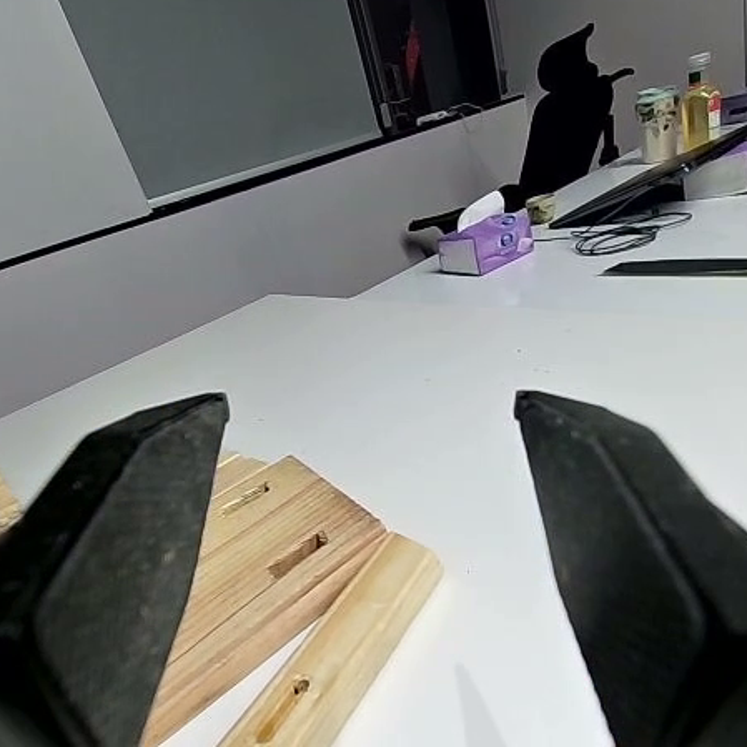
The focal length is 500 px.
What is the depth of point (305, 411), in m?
0.515
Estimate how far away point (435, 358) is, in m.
0.540
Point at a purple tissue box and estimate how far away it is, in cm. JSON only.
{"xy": [491, 243], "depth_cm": 74.0}
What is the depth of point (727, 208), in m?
0.699
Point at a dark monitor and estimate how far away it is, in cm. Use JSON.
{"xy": [657, 185], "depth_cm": 72.7}
